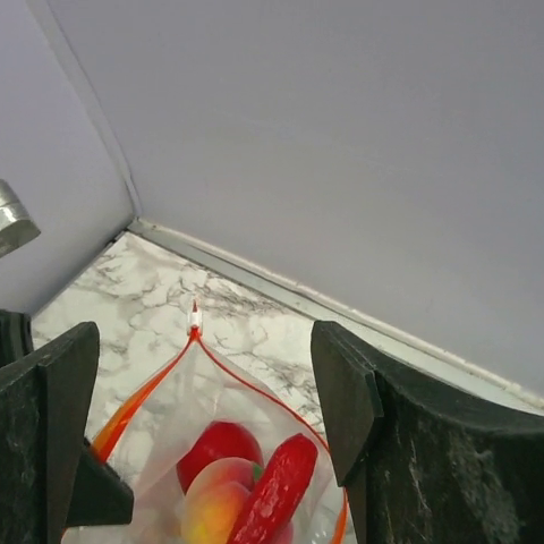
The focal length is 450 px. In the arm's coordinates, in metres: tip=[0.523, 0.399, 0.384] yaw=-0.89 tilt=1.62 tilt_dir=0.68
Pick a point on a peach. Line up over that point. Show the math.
Peach: at (212, 510)
Spot straight below the gripper: (262, 488)
Gap right in the image: about -0.036 m
Gap up in the image: about -0.004 m
Image right, in the arm's axes = (cos(yaw), sin(yaw)) = (cos(-0.89), sin(-0.89)) = (0.629, -0.777)
Image up, in the arm's axes = (-sin(yaw), cos(yaw)) = (0.777, 0.629)
Move = gap right * image right + gap up * image up = -0.036 * (0.629, -0.777) + (-0.004) * (0.777, 0.629) = (-0.026, 0.025) m
Target = tip + move = (0.523, 0.399) + (-0.026, 0.025) = (0.497, 0.424) m
Length of the move = sqrt((-0.026)^2 + 0.025^2) = 0.036 m
Lined up before the move (within 0.02 m)? 0.036 >= 0.02, so no
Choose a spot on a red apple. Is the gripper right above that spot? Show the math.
Red apple: at (224, 439)
Spot straight below the gripper: (262, 488)
Gap right in the image: about -0.039 m
Gap up in the image: about 0.071 m
Image right, in the arm's axes = (cos(yaw), sin(yaw)) = (cos(-0.89), sin(-0.89)) = (0.629, -0.777)
Image up, in the arm's axes = (-sin(yaw), cos(yaw)) = (0.777, 0.629)
Move = gap right * image right + gap up * image up = -0.039 * (0.629, -0.777) + 0.071 * (0.777, 0.629) = (0.031, 0.075) m
Target = tip + move = (0.523, 0.399) + (0.031, 0.075) = (0.554, 0.474) m
Length of the move = sqrt(0.031^2 + 0.075^2) = 0.081 m
Lined up (within 0.02 m)? 0.081 >= 0.02, so no
